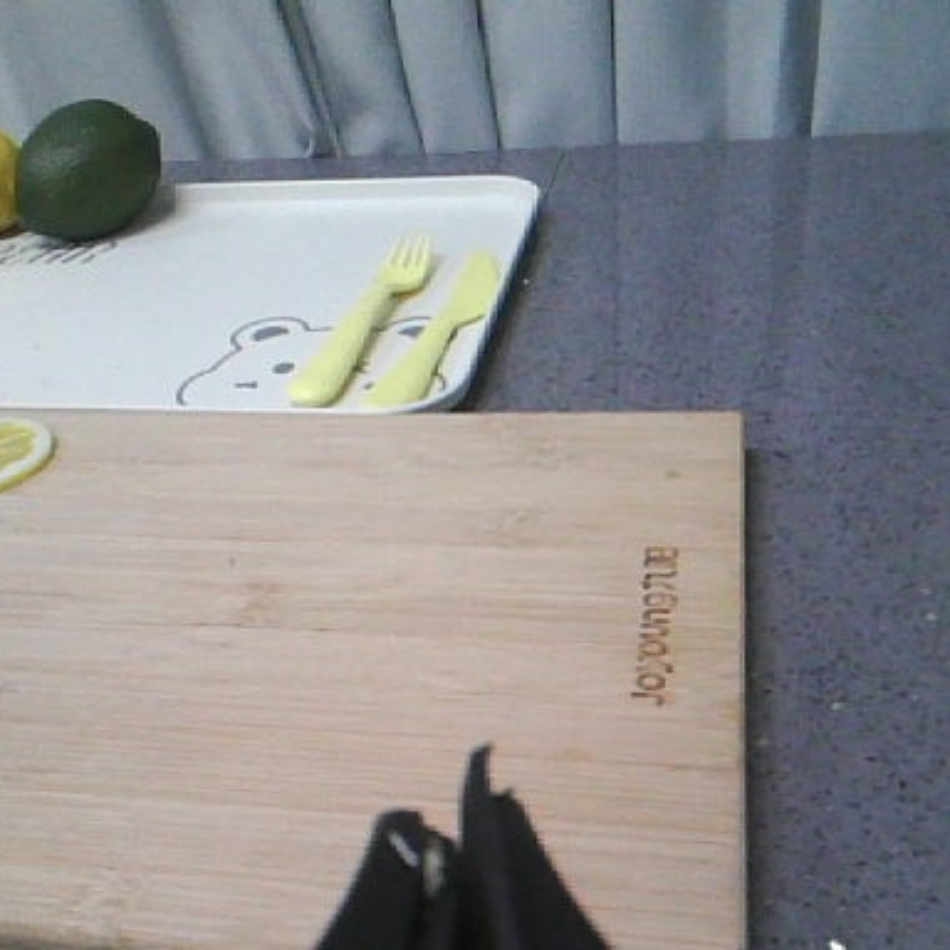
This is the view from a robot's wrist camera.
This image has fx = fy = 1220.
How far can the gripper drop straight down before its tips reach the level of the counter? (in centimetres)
~14 cm.
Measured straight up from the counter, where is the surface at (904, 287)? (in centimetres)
~0 cm.
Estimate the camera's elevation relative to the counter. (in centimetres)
~24 cm.
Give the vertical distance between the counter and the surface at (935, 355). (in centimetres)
~0 cm.
